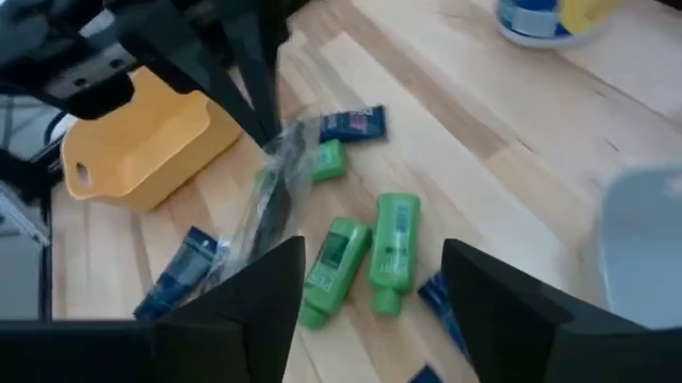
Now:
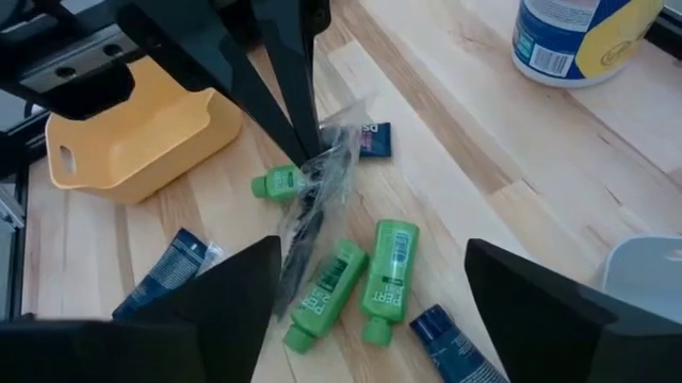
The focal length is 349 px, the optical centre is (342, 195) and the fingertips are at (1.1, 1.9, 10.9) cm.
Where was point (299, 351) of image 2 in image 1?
[312, 329]
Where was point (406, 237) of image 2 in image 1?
[407, 208]
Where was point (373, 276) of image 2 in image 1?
[377, 248]
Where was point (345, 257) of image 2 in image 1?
[347, 234]
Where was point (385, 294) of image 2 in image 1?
[390, 265]
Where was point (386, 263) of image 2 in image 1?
[389, 235]
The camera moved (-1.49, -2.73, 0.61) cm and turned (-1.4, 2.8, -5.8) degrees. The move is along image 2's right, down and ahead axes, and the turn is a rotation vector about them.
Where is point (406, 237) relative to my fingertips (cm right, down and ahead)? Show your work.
In image 1: (407, 208)
Lens distortion: small
With the camera's turn undone = (407, 208) rotated by (1.4, -2.8, 5.8) degrees = (388, 205)
Parallax in y = 205 - 237 = -32 px
Pixels from centre = 205 - 195 = 10 px
Depth = (focal length · move down - pixels from centre · move ahead) / parallax = (349 · (-2.73) - 10 · 0.61) / (-32) = (-952.77 - 6.1) / (-32) = -958.87 / (-32) = 30.0 cm
Right of the camera = (x - centre x) · depth / focal length = (406 - 342) · 30.0 / 349 = 5.5 cm
Down from the camera = (y - centre y) · depth / focal length = (237 - 195) · 30.0 / 349 = 3.6 cm
From the fingertips = (right, down, depth) - fingertips = (5.5, 3.6, 30.0) - (1.1, 1.9, 10.9) = (4.4, 1.7, 19.1) cm
Would closing now pinch that exact spot? no
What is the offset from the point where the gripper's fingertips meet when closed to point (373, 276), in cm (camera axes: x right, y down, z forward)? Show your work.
In image 1: (377, 248)
Lens distortion: small
With the camera's turn undone = (377, 248) rotated by (1.4, -2.8, 5.8) degrees = (355, 242)
Parallax in y = 242 - 276 = -34 px
Pixels from centre = 242 - 195 = 47 px
Depth = (focal length · move down - pixels from centre · move ahead) / parallax = (349 · (-2.73) - 47 · 0.61) / (-34) = (-952.77 - 28.67) / (-34) = -981.44 / (-34) = 28.9 cm
Right of the camera = (x - centre x) · depth / focal length = (373 - 342) · 28.9 / 349 = 2.6 cm
Down from the camera = (y - centre y) · depth / focal length = (276 - 195) · 28.9 / 349 = 6.7 cm
From the fingertips = (right, down, depth) - fingertips = (2.6, 6.7, 28.9) - (1.1, 1.9, 10.9) = (1.5, 4.8, 18.0) cm
Would closing now pinch that exact spot? no
